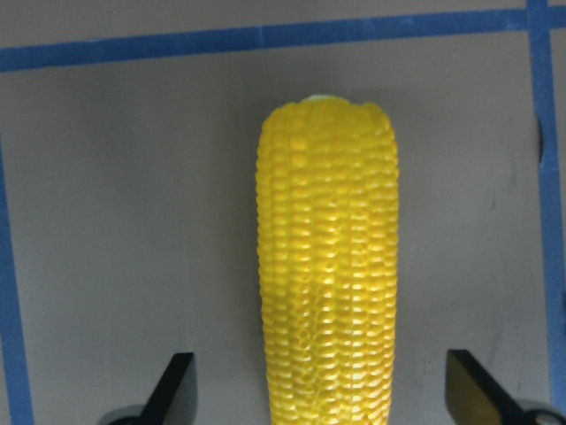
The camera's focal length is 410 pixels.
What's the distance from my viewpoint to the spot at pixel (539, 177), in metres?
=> 0.180 m.
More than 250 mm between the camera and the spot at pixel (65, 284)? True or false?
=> False.
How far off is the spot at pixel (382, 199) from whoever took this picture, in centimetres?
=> 13.7 cm.
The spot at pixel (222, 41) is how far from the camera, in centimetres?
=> 17.2 cm.
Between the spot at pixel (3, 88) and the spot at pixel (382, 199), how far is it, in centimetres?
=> 16.0 cm.
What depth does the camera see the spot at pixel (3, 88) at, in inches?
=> 6.7 in.
